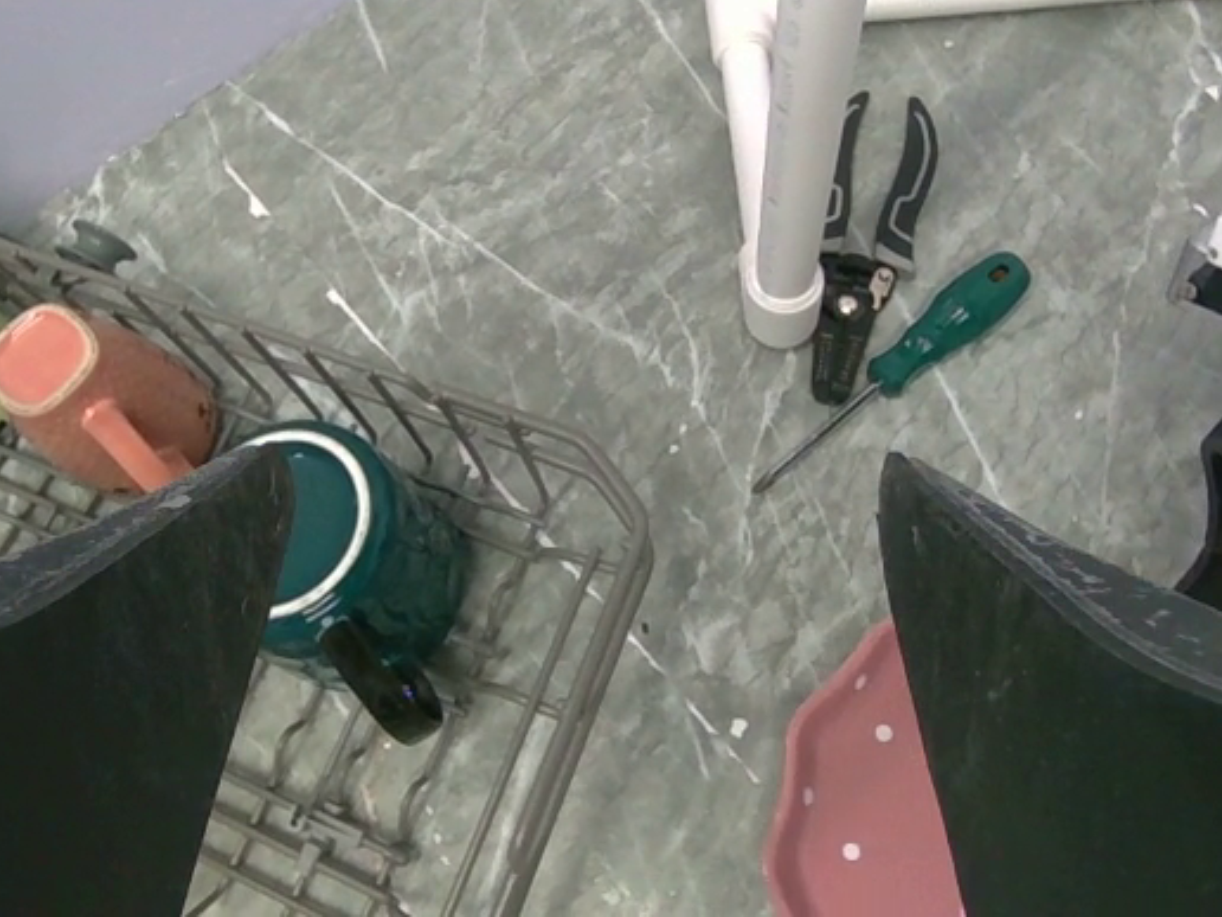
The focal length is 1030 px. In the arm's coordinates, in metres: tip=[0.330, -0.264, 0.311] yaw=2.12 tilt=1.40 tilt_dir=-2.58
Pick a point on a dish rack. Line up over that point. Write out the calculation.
Dish rack: at (363, 823)
Spot straight below the gripper: (670, 763)
Error right in the picture ≈ -0.122 m
Error up in the picture ≈ -0.021 m
Picture right, in the arm's axes = (cos(yaw), sin(yaw)) = (cos(2.12), sin(2.12)) = (-0.522, 0.853)
Picture up, in the arm's axes = (-sin(yaw), cos(yaw)) = (-0.853, -0.522)
Move = error right × picture right + error up × picture up = -0.122 × (-0.522, 0.853) + (-0.021) × (-0.853, -0.522) = (0.082, -0.093) m
Target = tip + move = (0.330, -0.264) + (0.082, -0.093) = (0.412, -0.357) m
Distance to move = √(0.082² + (-0.093)²) = 0.124 m
Lined up before moving (within 0.02 m)? 0.124 ≥ 0.02, so no
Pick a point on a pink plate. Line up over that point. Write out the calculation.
Pink plate: at (858, 856)
Spot straight below the gripper: (670, 763)
Error right in the picture ≈ 0.070 m
Error up in the picture ≈ -0.033 m
Picture right, in the arm's axes = (cos(yaw), sin(yaw)) = (cos(2.12), sin(2.12)) = (-0.522, 0.853)
Picture up, in the arm's axes = (-sin(yaw), cos(yaw)) = (-0.853, -0.522)
Move = error right × picture right + error up × picture up = 0.070 × (-0.522, 0.853) + (-0.033) × (-0.853, -0.522) = (-0.008, 0.077) m
Target = tip + move = (0.330, -0.264) + (-0.008, 0.077) = (0.322, -0.187) m
Distance to move = √((-0.008)² + 0.077²) = 0.077 m
Lined up before moving (within 0.02 m)? 0.077 ≥ 0.02, so no
